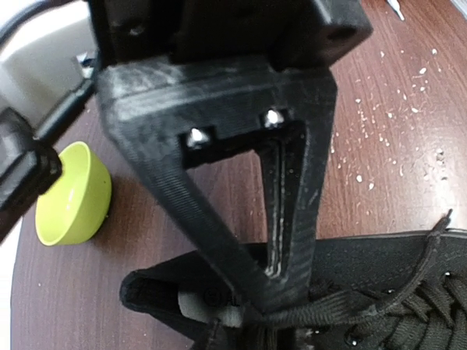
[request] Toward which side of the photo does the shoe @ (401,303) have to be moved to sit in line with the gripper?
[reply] left
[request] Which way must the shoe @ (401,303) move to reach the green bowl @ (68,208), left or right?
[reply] left
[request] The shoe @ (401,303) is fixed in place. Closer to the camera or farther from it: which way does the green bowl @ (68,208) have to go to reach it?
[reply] closer
